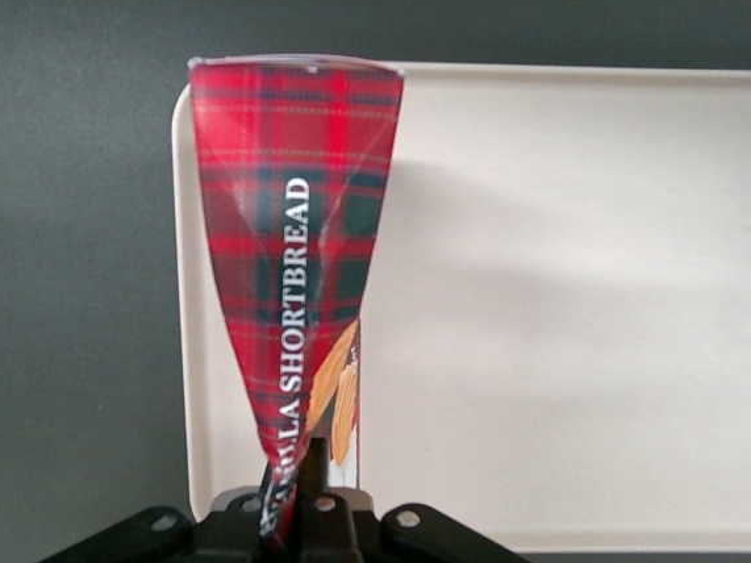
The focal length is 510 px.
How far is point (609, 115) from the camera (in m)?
0.26
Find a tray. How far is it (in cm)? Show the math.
Pixel: (557, 311)
Opposite edges: (555, 69), (555, 550)
Size in pixels = 550 - 69 = 481 px
Real size ~ 27.3 cm
Distance = focal length * real size / size in pixels = 510 * 27.3 / 481 = 28.9 cm
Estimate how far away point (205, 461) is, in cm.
28.9
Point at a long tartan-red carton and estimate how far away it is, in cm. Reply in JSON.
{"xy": [293, 129], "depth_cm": 8.7}
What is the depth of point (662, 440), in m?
0.29
